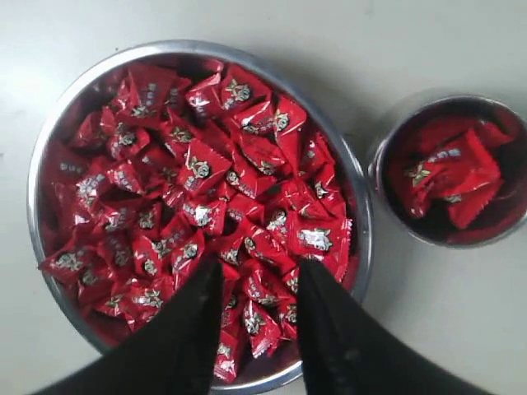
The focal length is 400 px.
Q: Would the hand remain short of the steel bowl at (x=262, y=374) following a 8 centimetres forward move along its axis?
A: Yes.
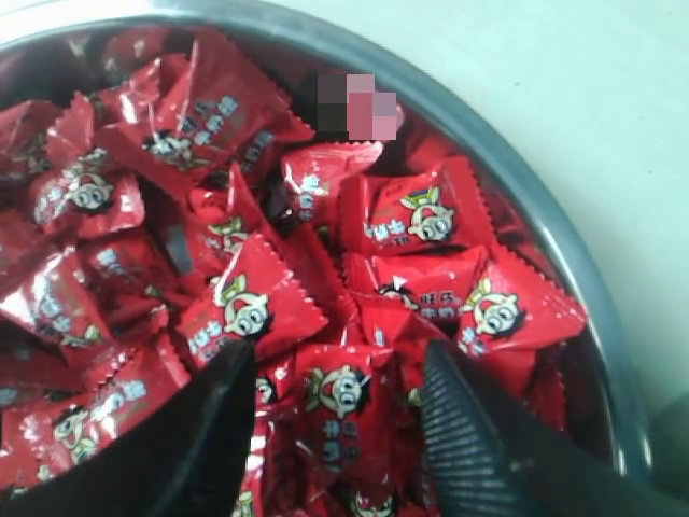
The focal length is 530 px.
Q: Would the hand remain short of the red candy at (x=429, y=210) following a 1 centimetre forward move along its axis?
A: Yes.
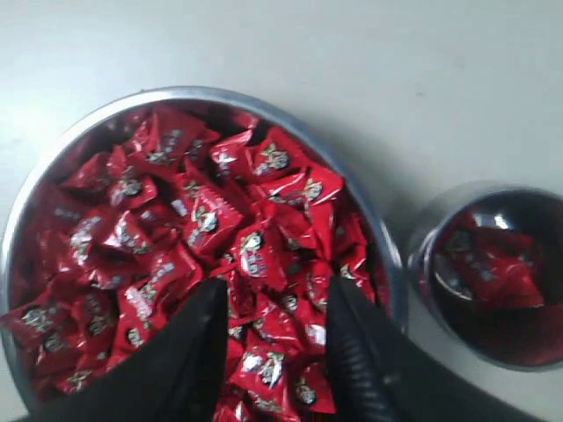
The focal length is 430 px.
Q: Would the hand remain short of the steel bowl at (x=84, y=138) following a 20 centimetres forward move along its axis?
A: No.
